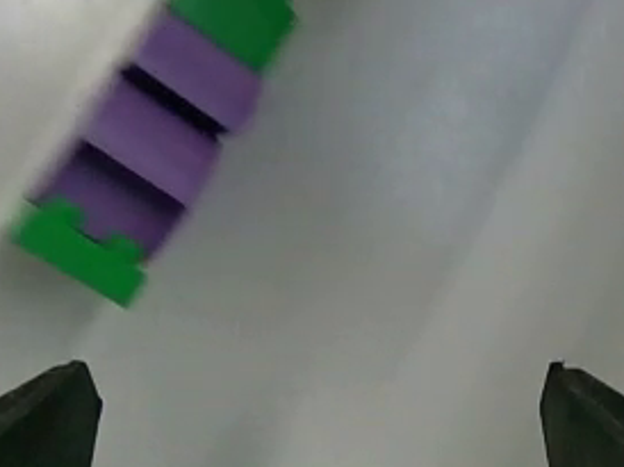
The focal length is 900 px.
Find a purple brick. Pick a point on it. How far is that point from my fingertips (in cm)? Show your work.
Where the fingertips would meet: pixel (316, 392), depth ≈ 14.9 cm
Purple brick: pixel (178, 58), depth ≈ 21.5 cm
Ahead = object depth - fingertip depth = 21.5 - 14.9 = 6.6 cm
Right of the fingertips ≈ -3.6 cm
Down from the fingertips ≈ -7.2 cm
Distance = sqrt(ahead^2 + right^2 + down^2) = sqrt(6.6^2 + (-3.6)^2 + (-7.2)^2) = 10.4 cm
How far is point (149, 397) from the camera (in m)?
0.277
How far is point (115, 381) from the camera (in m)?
0.272
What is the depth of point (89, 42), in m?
0.258
